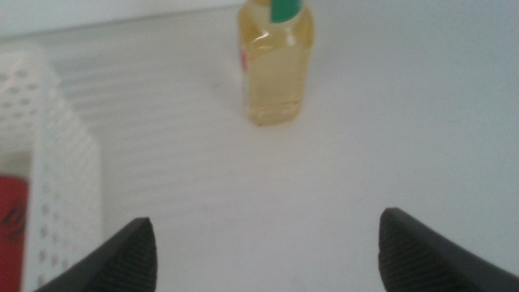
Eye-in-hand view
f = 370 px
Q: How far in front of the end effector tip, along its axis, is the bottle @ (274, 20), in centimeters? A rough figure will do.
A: 19
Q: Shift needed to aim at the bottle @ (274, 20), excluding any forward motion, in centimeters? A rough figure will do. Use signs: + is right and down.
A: 1, -6
